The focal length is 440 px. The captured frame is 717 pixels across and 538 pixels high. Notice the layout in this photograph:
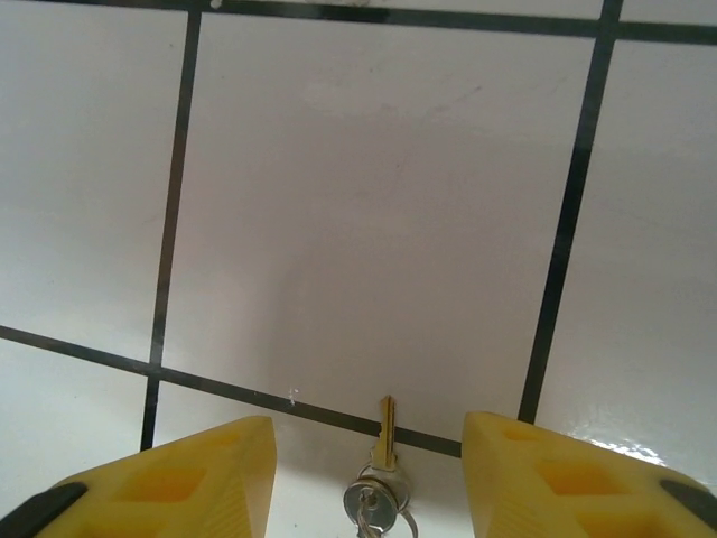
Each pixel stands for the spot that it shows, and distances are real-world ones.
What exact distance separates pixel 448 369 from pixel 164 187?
8.8 cm

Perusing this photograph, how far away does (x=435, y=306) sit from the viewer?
0.344ft

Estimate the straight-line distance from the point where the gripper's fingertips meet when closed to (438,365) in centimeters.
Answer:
2.5

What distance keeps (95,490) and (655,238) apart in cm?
11.2

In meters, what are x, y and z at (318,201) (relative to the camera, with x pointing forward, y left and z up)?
(0.110, 0.010, 0.018)

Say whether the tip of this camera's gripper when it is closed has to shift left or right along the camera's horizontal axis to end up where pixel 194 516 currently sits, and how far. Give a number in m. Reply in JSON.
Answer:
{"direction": "left", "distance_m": 0.023}

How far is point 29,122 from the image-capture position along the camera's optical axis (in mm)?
127

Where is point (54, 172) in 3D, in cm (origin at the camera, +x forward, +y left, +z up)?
(12.6, 8.8, 2.9)

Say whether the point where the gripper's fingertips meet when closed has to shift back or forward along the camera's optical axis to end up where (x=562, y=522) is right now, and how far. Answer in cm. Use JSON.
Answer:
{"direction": "back", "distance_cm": 3.9}

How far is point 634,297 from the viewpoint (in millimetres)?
95

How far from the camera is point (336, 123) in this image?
107 millimetres

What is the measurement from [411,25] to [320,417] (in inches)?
3.85

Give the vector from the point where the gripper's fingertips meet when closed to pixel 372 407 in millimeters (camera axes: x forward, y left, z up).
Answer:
(17, -2, 1)

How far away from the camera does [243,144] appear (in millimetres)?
113

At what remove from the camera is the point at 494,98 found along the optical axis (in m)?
0.099

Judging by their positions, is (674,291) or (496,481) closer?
(496,481)

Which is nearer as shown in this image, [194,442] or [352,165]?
[194,442]

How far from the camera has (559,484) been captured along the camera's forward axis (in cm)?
7.2

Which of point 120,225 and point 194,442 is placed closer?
point 194,442

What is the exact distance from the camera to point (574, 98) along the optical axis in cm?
9.5

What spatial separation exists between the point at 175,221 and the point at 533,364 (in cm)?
9.8

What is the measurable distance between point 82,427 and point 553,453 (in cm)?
12.9

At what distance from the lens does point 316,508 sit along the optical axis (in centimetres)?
11.5

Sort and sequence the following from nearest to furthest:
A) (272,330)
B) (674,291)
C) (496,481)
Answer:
(496,481) → (674,291) → (272,330)

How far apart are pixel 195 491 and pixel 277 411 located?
0.054 meters

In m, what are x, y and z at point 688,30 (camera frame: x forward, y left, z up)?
(0.090, -0.067, 0.050)

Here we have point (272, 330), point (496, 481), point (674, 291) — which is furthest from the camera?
point (272, 330)
